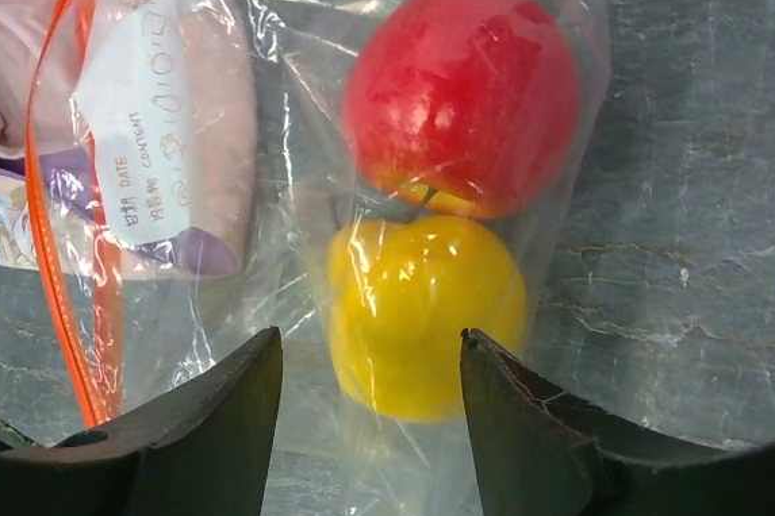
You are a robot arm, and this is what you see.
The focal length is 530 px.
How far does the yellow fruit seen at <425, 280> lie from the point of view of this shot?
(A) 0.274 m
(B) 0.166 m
(B)
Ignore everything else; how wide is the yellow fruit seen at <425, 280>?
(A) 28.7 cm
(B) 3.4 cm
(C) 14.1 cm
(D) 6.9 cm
(D)
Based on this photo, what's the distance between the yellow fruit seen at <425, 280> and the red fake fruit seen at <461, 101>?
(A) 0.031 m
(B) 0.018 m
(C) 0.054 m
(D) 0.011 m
(C)
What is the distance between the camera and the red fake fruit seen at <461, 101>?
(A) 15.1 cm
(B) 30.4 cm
(A)
